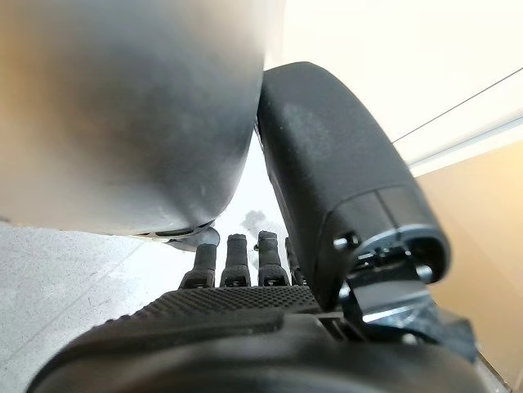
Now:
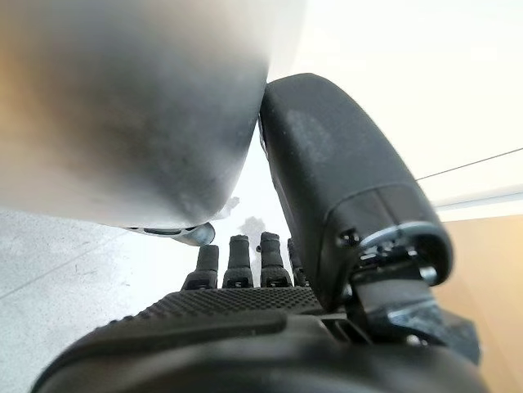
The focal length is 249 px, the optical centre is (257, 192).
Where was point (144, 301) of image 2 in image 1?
hidden
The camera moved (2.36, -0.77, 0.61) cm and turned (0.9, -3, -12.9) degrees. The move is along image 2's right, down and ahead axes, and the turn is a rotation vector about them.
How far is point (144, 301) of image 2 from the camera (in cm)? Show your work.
In image 1: hidden, so can't triangulate
Estimated depth ≈ 68.7 cm
